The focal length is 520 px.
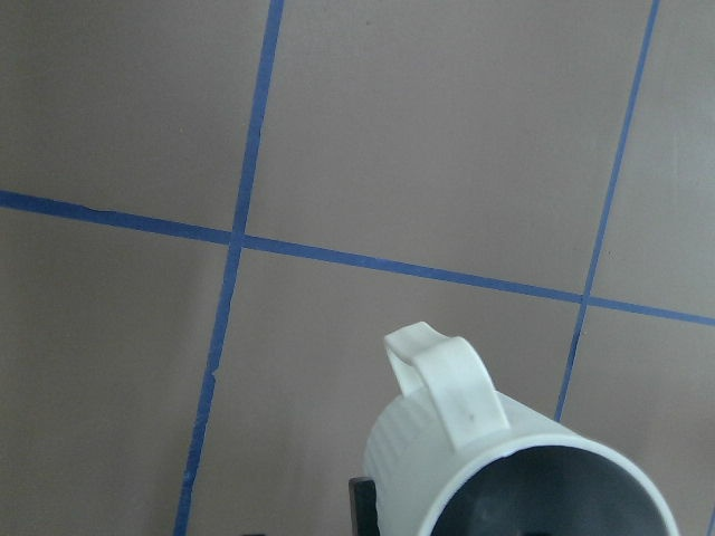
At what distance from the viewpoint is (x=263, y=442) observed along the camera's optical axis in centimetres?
42.2

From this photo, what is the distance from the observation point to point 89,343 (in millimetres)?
352

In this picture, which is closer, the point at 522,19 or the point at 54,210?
the point at 54,210

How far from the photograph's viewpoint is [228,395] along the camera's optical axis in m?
0.402

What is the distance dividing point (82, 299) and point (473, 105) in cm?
35.4

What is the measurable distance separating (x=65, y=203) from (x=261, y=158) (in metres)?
0.135

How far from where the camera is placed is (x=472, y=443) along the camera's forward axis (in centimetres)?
15.4

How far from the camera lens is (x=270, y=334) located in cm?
41.1

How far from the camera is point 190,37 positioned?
35.2cm

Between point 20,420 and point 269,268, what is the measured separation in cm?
19.4

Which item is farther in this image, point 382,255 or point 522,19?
point 522,19

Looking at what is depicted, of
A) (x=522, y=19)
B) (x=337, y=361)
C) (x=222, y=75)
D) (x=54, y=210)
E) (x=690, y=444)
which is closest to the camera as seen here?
(x=54, y=210)

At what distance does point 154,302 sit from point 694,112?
2.074ft

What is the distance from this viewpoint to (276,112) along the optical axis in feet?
1.268

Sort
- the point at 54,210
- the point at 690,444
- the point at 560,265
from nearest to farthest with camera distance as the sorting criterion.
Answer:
the point at 54,210, the point at 560,265, the point at 690,444

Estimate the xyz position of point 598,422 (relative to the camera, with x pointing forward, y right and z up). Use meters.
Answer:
(0.620, 0.287, -0.181)

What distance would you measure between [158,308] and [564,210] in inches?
15.95

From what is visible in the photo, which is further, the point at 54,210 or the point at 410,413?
the point at 54,210

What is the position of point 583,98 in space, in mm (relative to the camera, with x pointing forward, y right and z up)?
(528, 229, 175)

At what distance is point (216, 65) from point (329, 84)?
86 millimetres

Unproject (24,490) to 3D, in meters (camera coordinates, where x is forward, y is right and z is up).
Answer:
(0.347, -0.224, -0.148)

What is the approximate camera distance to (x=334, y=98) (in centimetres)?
40.6

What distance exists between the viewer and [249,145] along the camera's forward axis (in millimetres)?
381
